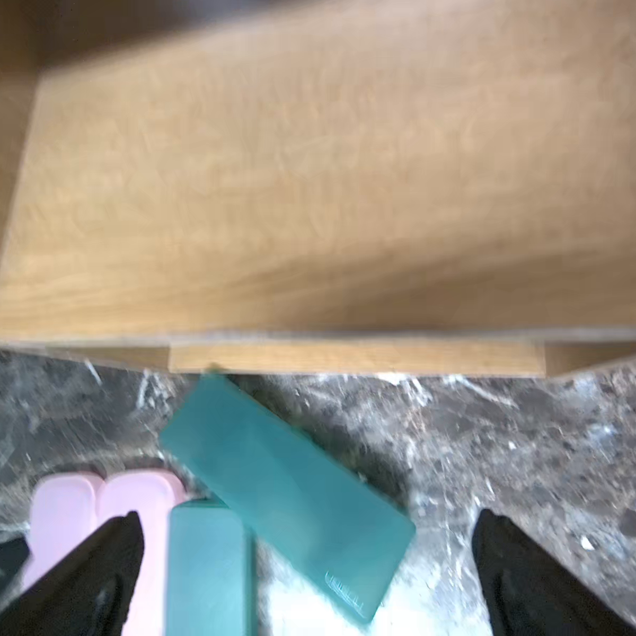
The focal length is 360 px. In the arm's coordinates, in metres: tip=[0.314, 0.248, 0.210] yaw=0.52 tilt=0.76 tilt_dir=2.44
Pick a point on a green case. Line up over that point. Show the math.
Green case: pixel (302, 502)
Going straight down, the gripper lands at: (383, 456)
Error right in the picture ≈ -0.053 m
Error up in the picture ≈ -0.027 m
Picture right, in the arm's axes = (cos(yaw), sin(yaw)) = (cos(0.52), sin(0.52)) = (0.868, 0.497)
Picture up, in the arm's axes = (-sin(yaw), cos(yaw)) = (-0.497, 0.868)
Move = error right × picture right + error up × picture up = -0.053 × (0.868, 0.497) + (-0.027) × (-0.497, 0.868) = (-0.033, -0.050) m
Target = tip + move = (0.314, 0.248) + (-0.033, -0.050) = (0.281, 0.198) m
Length of the move = √((-0.033)² + (-0.050)²) = 0.060 m
Already lined up (within 0.02 m)? 0.060 ≥ 0.02, so no
